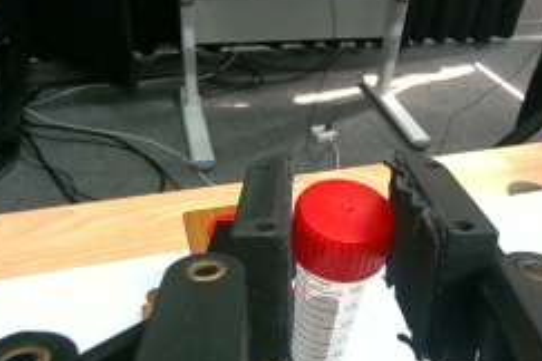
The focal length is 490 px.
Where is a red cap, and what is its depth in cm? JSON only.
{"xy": [344, 217], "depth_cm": 9.1}
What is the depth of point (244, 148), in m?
1.57
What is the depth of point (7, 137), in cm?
138.4
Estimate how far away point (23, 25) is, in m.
1.72
